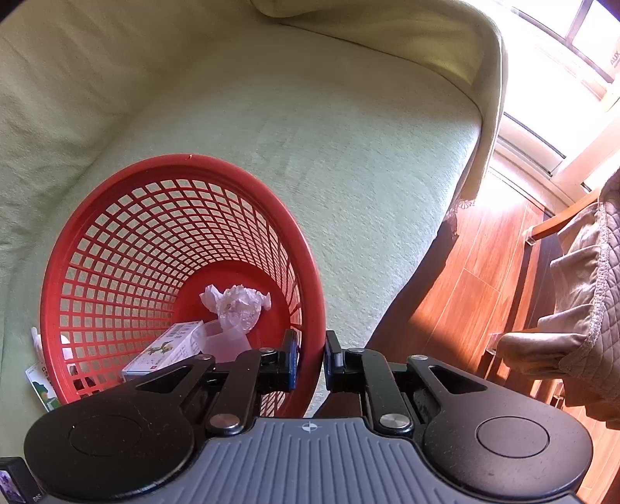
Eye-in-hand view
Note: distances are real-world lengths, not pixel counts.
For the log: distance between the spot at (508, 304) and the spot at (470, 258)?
About 0.188 m
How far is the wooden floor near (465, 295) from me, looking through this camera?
About 0.728 m
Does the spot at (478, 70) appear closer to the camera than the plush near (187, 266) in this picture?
Not in this picture
